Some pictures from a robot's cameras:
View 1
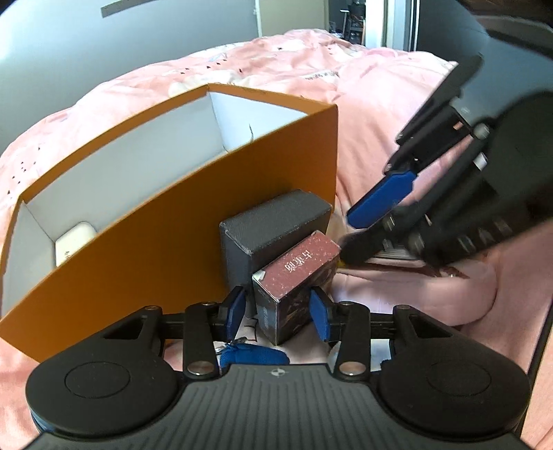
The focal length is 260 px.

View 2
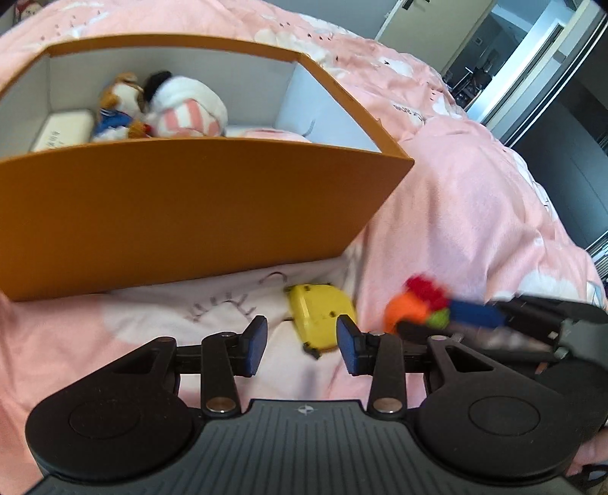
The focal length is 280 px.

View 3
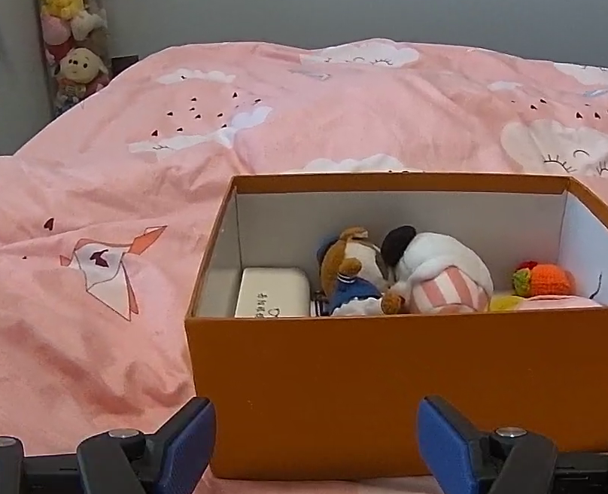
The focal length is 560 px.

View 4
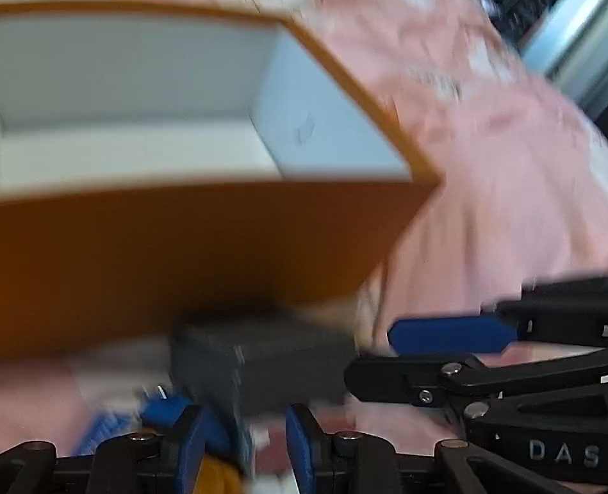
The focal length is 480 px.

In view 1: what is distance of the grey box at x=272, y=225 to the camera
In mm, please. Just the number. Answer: 155
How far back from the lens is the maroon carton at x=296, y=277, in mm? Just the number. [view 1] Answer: 136
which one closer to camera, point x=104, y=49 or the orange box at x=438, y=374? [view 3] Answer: orange box at x=438, y=374
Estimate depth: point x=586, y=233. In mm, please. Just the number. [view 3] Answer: 427
